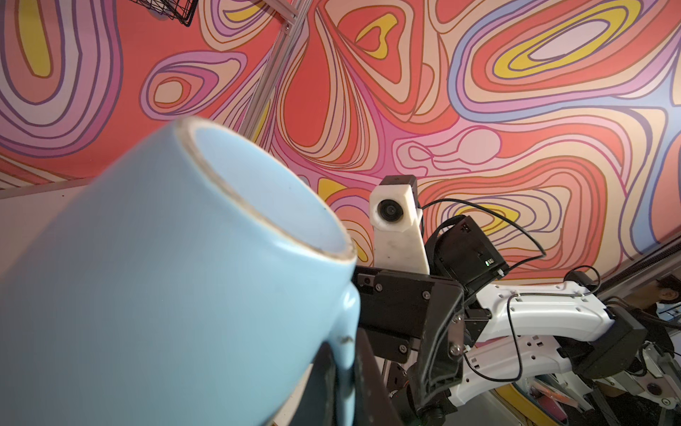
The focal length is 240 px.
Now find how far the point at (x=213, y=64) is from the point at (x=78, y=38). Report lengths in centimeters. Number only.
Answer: 24.3
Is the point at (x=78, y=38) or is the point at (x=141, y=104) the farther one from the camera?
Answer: point at (x=141, y=104)
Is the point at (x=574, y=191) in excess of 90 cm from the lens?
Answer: No.
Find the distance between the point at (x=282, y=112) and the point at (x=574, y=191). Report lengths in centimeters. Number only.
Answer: 79.9
